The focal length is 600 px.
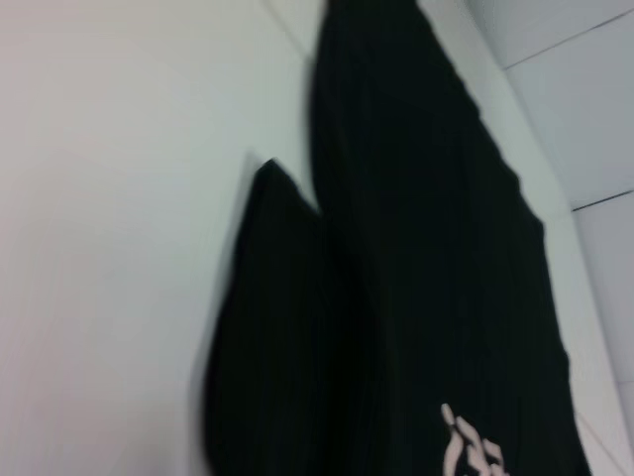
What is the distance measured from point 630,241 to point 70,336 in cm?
114.7

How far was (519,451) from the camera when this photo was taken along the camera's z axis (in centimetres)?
47.3

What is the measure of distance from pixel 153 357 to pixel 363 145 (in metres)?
0.25

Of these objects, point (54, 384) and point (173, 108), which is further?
point (173, 108)

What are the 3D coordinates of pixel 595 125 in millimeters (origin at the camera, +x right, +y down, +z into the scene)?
(500, -204, 1069)

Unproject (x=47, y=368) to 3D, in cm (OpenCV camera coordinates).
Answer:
(-7.1, 3.4, 16.5)

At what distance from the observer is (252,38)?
12.85 inches

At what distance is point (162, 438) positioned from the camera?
190 mm

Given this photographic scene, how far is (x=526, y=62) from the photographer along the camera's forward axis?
1.00 meters

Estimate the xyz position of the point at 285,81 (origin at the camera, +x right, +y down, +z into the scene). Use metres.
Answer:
(-0.014, -0.091, 0.343)

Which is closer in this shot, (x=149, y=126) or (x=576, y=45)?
(x=149, y=126)

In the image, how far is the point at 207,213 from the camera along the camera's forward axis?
0.803 ft

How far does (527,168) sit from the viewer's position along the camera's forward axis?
932 millimetres

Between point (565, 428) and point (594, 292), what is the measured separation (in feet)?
1.89

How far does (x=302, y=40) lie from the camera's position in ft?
1.25

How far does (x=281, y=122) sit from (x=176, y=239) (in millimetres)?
123

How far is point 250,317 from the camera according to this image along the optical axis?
0.796 feet

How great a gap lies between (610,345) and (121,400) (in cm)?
104.2

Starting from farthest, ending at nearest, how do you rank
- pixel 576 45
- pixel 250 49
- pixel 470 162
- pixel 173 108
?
1. pixel 576 45
2. pixel 470 162
3. pixel 250 49
4. pixel 173 108

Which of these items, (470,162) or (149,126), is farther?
(470,162)

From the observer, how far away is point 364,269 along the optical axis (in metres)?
0.31

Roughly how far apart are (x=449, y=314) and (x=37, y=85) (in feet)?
1.08

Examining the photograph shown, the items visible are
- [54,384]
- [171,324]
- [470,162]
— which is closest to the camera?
[54,384]
